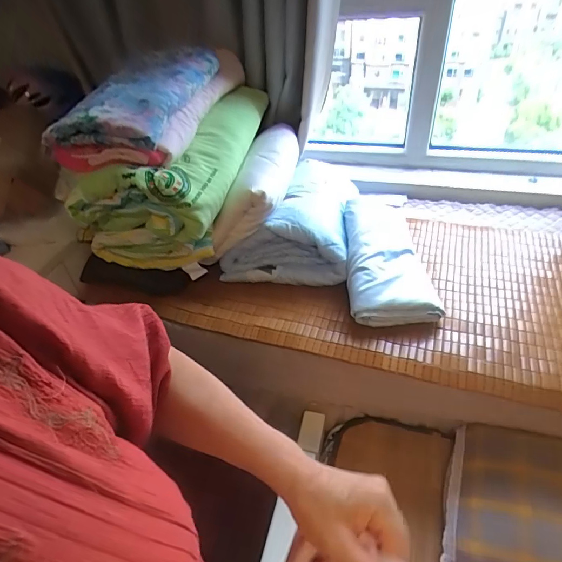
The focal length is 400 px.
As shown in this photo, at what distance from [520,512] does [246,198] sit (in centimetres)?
81.2

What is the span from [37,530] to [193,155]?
80.3 centimetres

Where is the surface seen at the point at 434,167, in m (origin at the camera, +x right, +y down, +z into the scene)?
(0.488, -0.359, 1.283)

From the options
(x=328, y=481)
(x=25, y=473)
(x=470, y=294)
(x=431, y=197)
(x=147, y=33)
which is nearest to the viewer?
(x=25, y=473)

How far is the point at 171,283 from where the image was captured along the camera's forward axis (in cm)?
100.0

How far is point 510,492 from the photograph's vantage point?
75.6cm

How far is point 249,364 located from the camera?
3.119ft

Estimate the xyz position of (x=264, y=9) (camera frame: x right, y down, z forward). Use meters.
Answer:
(-0.049, -0.801, 1.192)

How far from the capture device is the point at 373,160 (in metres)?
1.334

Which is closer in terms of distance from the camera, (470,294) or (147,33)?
(470,294)

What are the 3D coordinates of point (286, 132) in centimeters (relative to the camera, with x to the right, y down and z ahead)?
(1.4, -41.1, 111.7)

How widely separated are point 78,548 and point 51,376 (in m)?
0.096

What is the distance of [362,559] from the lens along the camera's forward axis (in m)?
0.309

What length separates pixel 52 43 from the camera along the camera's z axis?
4.361ft

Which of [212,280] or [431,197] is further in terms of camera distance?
[431,197]

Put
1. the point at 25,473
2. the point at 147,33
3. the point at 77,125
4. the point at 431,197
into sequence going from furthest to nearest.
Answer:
the point at 431,197 > the point at 147,33 > the point at 77,125 > the point at 25,473

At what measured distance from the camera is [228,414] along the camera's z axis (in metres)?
0.395

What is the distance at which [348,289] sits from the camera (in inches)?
34.63

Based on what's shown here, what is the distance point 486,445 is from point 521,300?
0.327 metres

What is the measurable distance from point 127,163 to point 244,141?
0.311m

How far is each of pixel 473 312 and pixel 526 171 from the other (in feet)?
1.995

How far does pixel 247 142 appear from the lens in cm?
102.5
